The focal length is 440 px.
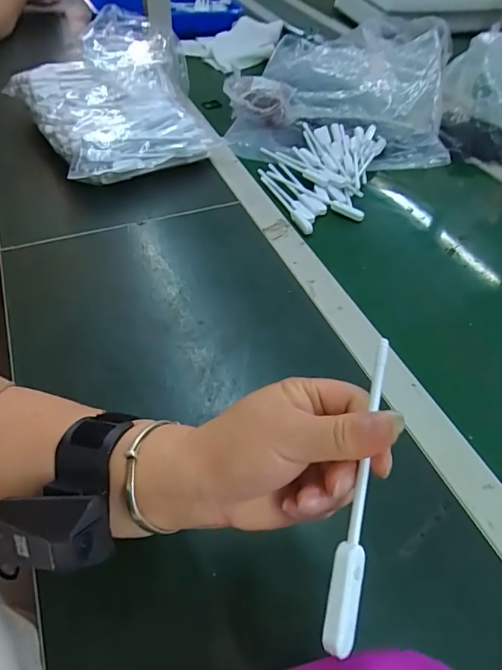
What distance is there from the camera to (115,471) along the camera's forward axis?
0.778ft

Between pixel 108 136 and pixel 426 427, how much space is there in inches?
20.12

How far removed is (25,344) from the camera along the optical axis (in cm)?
42.3

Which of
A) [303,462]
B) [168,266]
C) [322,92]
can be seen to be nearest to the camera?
[303,462]

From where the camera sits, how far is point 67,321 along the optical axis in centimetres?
44.5

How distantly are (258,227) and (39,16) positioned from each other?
1.139 meters

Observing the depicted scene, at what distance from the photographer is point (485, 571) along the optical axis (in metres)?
0.302

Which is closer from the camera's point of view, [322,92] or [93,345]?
[93,345]

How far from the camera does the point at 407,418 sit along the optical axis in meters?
0.363

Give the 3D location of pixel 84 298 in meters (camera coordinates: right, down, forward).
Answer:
(-0.179, -0.039, 0.470)

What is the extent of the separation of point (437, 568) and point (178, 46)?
994 mm

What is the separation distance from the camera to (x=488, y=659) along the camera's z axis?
0.269m

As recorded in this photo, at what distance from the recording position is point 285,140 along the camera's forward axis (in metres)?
0.707

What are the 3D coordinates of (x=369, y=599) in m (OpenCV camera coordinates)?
(0.078, 0.175, 0.291)

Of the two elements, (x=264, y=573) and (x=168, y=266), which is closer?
(x=264, y=573)

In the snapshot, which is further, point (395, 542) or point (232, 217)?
point (232, 217)

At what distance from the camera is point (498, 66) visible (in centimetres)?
64.4

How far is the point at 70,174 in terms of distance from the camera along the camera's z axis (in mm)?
536

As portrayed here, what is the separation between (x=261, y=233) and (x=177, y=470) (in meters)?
0.368

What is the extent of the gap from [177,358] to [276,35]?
0.916 m

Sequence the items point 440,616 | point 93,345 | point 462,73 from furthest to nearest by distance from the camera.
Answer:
point 462,73 > point 93,345 > point 440,616

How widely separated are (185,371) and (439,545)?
243mm

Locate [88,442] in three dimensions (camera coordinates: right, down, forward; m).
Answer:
(-0.091, 0.060, 0.246)
